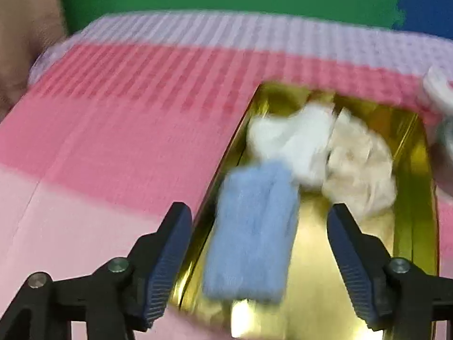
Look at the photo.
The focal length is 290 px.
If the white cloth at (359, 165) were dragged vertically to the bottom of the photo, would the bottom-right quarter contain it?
yes
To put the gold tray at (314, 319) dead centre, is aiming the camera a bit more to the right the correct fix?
yes
